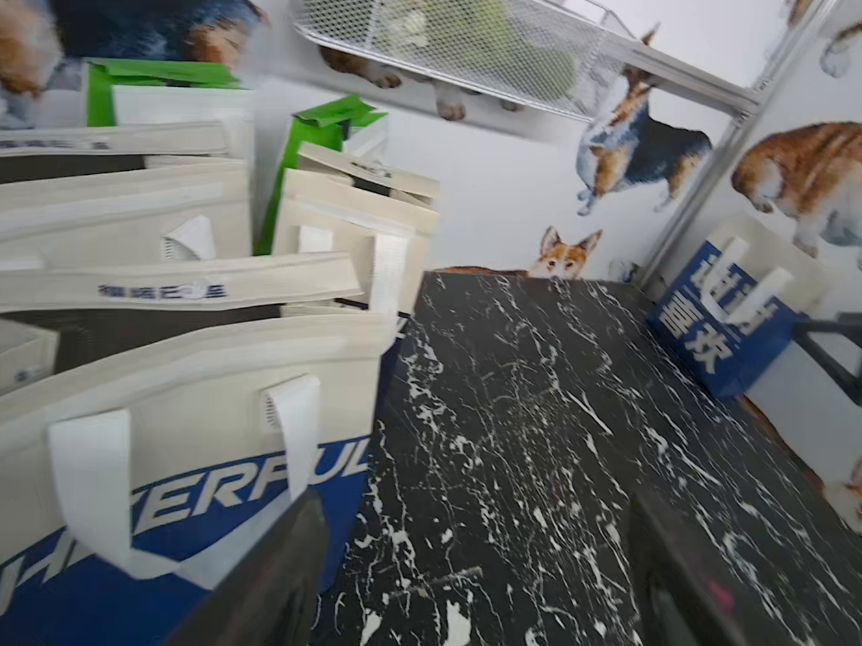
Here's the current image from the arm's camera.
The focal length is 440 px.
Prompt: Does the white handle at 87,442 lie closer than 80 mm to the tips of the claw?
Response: no

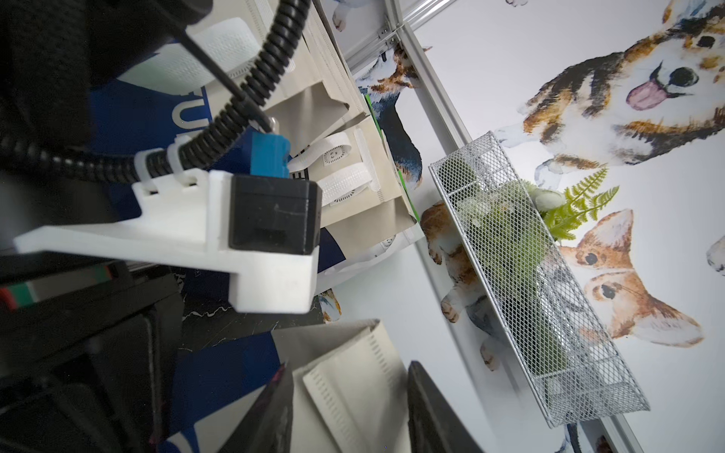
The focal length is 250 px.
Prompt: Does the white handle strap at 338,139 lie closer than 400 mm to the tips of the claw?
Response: yes

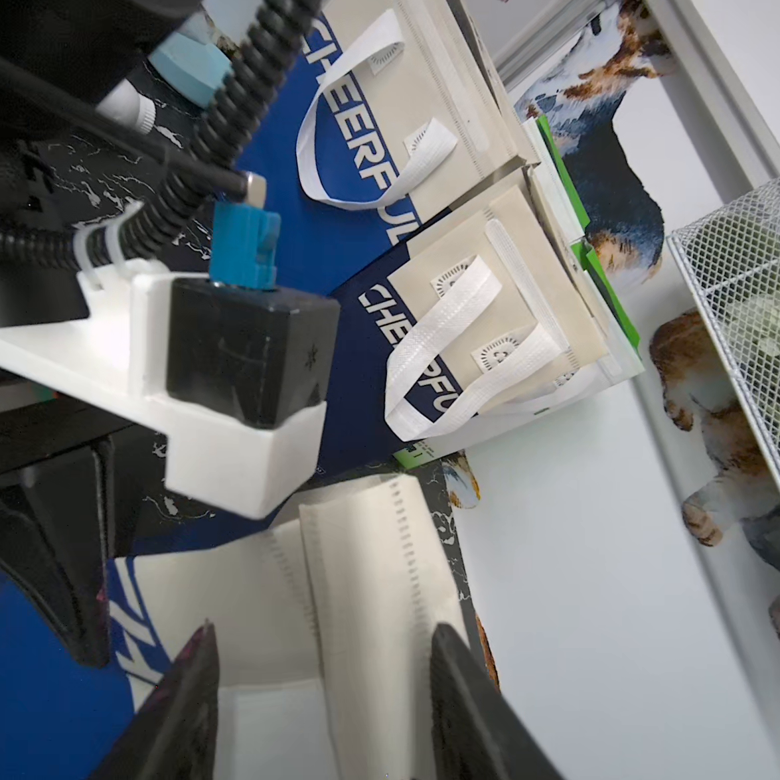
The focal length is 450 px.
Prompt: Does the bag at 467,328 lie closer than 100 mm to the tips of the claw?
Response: no

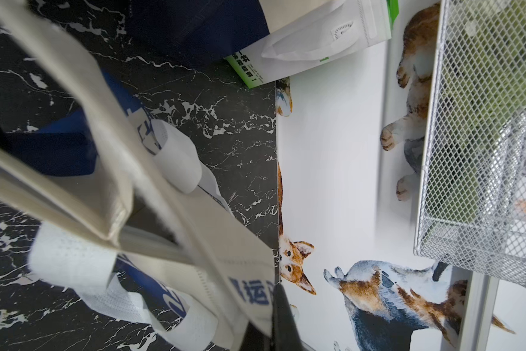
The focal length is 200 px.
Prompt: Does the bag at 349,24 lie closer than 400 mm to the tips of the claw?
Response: yes

